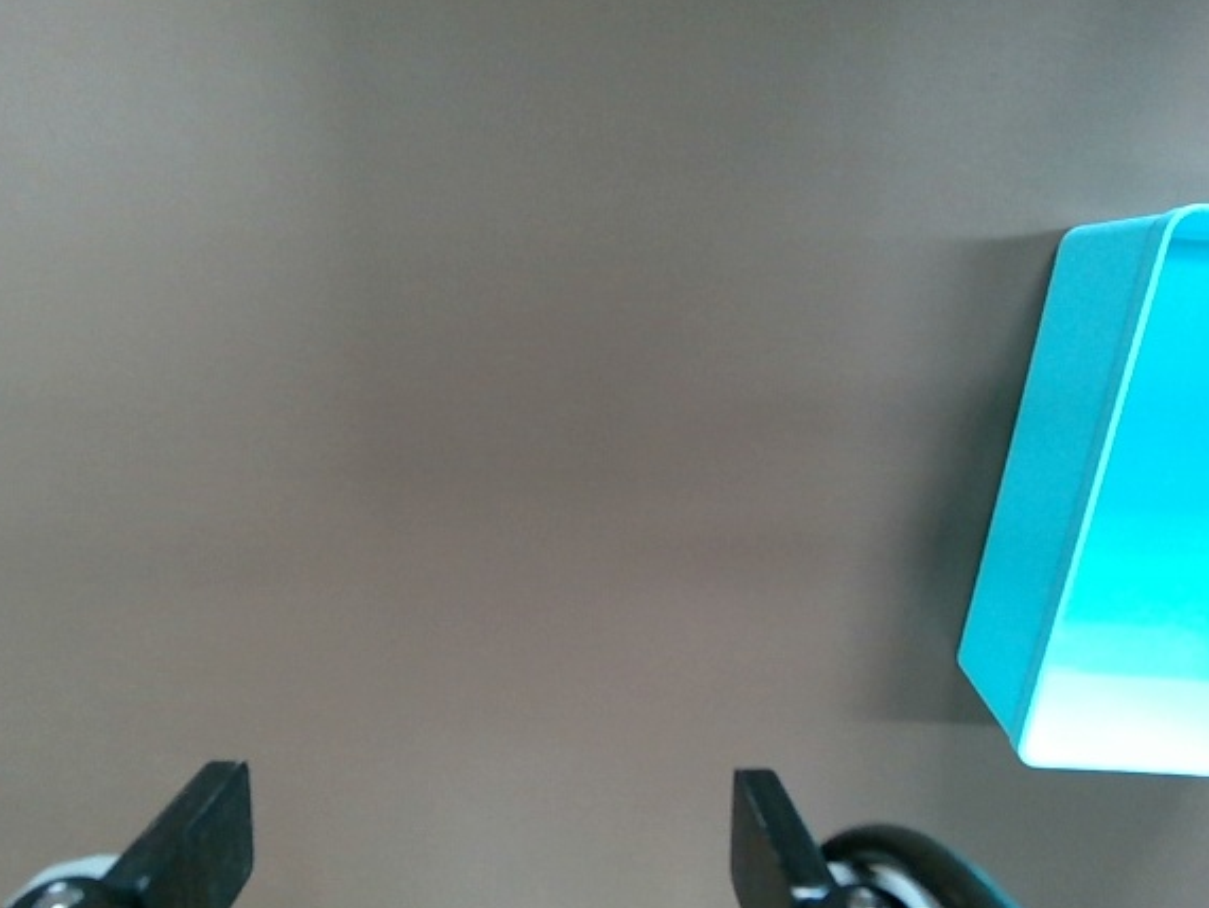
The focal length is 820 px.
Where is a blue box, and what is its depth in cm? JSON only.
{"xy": [1091, 652], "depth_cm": 57.7}
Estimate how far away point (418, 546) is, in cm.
54.6
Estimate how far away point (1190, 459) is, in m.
0.536
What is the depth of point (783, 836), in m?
0.122
